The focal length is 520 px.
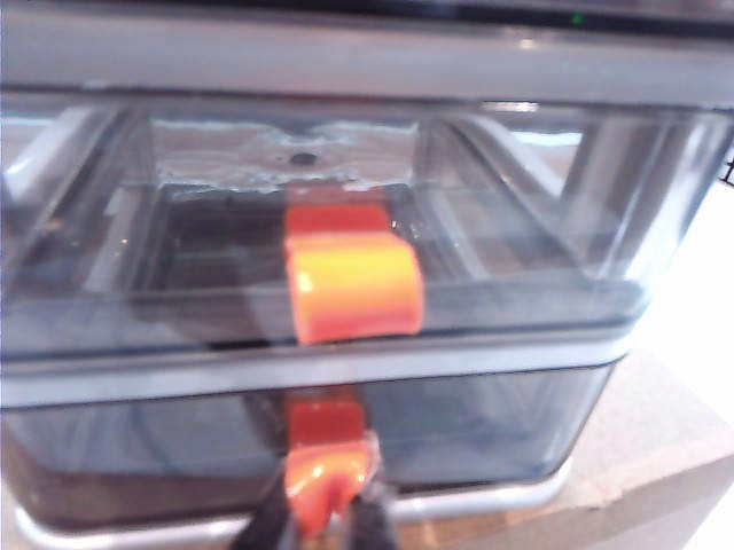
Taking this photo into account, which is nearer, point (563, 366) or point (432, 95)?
point (432, 95)

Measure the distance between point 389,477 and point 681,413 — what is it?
103mm

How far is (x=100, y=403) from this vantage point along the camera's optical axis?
8.9 centimetres

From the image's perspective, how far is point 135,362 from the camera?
0.086 m

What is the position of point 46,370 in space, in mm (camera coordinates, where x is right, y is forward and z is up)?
(-52, 83, -15)

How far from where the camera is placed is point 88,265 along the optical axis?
80 mm

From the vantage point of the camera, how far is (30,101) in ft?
0.203

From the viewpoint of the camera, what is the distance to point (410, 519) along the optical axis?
0.125 metres

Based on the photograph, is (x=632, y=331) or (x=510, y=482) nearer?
(x=632, y=331)

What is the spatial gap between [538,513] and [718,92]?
0.347 feet

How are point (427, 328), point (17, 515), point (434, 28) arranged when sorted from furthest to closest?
point (17, 515) → point (427, 328) → point (434, 28)

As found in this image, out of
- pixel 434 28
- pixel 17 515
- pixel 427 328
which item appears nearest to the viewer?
pixel 434 28

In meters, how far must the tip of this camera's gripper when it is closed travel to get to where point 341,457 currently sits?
0.006

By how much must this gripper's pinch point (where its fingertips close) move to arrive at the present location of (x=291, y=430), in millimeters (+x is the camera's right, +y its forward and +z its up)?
(-8, 13, 6)

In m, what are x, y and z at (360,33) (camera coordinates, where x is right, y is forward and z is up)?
(-0.002, 0.063, 0.029)

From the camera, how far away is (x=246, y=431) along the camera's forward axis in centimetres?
10.6

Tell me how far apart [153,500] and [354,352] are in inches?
2.34

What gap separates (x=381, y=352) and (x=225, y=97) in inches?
1.98

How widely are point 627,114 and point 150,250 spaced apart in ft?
0.247

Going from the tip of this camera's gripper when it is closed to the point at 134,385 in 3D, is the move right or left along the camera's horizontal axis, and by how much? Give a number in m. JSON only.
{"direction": "left", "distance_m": 0.031}

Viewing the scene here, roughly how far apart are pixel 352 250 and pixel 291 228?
11mm

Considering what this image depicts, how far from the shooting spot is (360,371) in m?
0.095

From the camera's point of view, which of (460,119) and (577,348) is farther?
(577,348)

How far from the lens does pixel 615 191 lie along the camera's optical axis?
0.297ft

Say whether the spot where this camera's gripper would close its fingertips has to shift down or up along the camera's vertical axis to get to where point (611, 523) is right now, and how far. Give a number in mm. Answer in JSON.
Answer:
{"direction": "down", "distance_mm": 31}

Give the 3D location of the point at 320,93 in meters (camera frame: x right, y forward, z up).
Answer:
(-0.007, 0.066, 0.023)

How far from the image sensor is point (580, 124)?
0.079 m
